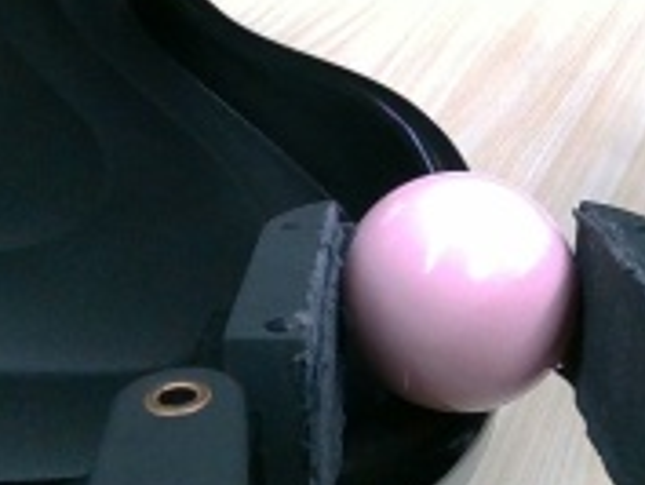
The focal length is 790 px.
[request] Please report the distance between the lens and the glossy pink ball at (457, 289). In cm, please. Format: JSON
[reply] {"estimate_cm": 9.0}
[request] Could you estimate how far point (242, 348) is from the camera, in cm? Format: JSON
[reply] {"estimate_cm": 7.5}
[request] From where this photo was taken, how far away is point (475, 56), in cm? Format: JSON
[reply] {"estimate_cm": 37.1}
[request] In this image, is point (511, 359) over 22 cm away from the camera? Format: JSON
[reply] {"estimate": false}
